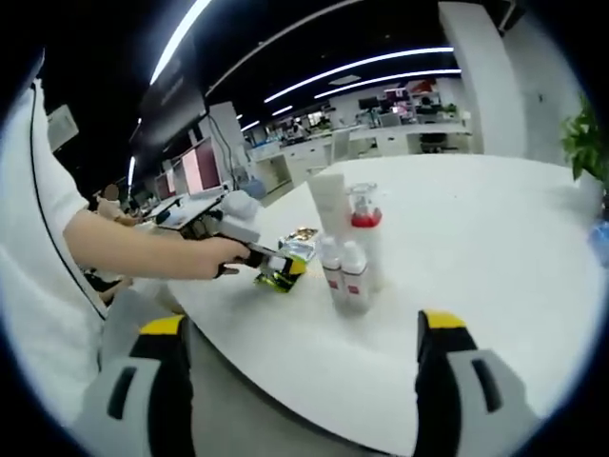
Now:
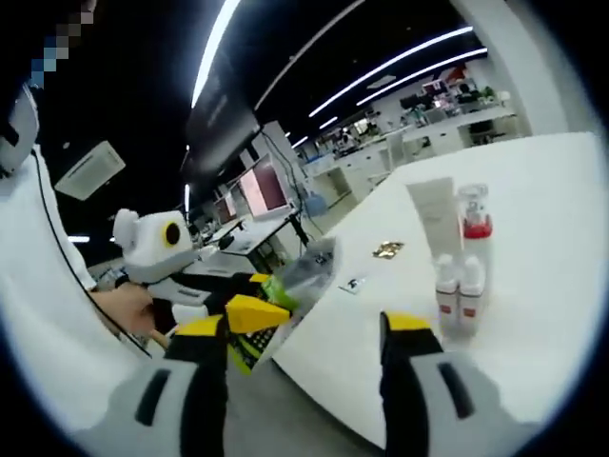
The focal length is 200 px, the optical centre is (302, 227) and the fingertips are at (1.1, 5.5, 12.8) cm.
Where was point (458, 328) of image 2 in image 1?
[346, 304]
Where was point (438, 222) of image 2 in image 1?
[331, 211]
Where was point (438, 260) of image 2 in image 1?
[322, 240]
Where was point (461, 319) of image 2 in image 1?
[348, 296]
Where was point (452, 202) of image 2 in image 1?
[342, 195]
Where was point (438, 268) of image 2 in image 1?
[322, 246]
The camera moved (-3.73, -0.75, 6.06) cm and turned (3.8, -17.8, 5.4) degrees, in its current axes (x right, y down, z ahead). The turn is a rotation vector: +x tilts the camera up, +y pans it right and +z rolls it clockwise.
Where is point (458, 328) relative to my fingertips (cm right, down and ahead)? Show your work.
Match in image 1: (346, 304)
Lens distortion: too large to triangulate
Estimated depth ≈ 16.8 cm
Right of the camera ≈ 19.5 cm
Down from the camera ≈ 12.7 cm
Offset = (right, down, depth) - fingertips = (19.5, 12.7, 16.8) - (1.1, 5.5, 12.8) = (18.4, 7.2, 4.0) cm
Between the fingers? no
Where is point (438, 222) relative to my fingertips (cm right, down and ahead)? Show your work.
Match in image 1: (331, 211)
Lens distortion: too large to triangulate
Estimated depth ≈ 19.3 cm
Right of the camera ≈ 15.7 cm
Down from the camera ≈ -0.6 cm
Offset = (right, down, depth) - fingertips = (15.7, -0.6, 19.3) - (1.1, 5.5, 12.8) = (14.6, -6.1, 6.5) cm
Between the fingers? no
